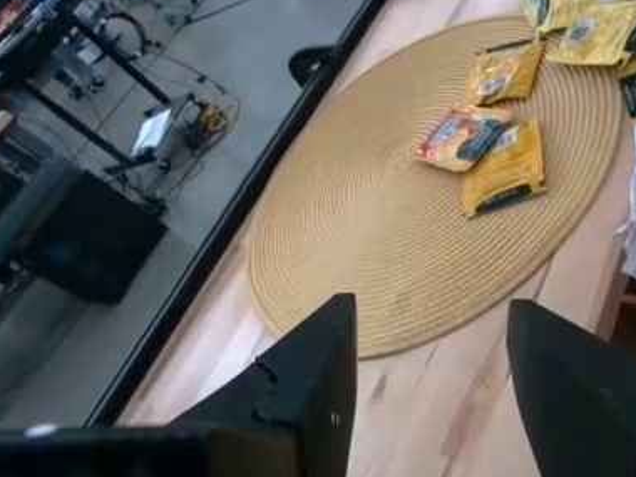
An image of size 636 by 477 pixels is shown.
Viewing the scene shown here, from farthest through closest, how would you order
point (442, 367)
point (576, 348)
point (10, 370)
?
1. point (10, 370)
2. point (442, 367)
3. point (576, 348)

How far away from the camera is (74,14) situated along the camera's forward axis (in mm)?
3088

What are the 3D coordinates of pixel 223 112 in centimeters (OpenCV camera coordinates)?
(-55.6, -75.8, 335.2)

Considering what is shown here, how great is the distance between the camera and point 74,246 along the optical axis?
8.876 feet

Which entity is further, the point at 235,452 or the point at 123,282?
the point at 123,282

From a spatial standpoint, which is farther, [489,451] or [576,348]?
[489,451]

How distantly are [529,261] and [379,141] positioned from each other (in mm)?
230

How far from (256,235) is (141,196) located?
274.0 centimetres

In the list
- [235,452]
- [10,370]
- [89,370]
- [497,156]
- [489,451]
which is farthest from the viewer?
[10,370]

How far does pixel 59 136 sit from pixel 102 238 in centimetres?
116.1

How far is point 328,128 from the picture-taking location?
0.599m

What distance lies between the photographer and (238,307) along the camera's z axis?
51.5 centimetres

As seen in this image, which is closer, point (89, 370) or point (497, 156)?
point (497, 156)

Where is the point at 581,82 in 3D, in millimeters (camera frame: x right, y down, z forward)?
(200, -118, 385)

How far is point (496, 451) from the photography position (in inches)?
11.10

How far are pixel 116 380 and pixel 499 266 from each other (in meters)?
0.389

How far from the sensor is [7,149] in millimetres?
2907

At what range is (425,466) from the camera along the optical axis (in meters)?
0.304

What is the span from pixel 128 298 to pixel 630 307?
107.73 inches

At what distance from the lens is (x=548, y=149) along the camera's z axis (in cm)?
37.1

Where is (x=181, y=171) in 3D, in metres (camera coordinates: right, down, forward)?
(-0.778, -0.391, 3.274)

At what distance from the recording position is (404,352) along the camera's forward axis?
0.360 metres

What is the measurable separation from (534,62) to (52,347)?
3019mm
